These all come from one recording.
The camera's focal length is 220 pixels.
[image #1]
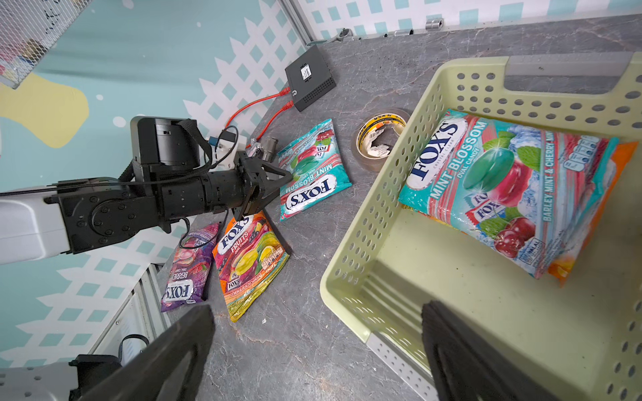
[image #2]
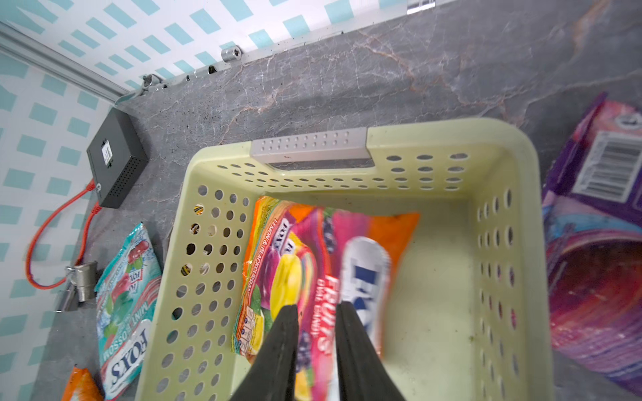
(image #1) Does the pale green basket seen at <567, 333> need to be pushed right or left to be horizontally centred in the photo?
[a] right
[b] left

[b] left

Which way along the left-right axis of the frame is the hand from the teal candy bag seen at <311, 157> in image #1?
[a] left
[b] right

[b] right

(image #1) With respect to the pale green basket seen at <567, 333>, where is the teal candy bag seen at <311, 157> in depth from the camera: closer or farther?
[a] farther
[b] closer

[a] farther

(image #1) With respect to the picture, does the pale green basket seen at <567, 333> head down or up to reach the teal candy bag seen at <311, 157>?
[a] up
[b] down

[a] up

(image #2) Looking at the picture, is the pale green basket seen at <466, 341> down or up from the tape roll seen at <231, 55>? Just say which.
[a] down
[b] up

[a] down

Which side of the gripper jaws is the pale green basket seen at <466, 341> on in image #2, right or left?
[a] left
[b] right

[b] right

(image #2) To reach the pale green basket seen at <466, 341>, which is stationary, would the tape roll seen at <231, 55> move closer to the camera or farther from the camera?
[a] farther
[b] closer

[b] closer

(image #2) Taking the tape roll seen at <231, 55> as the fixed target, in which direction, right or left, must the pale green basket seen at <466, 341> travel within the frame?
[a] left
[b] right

[a] left

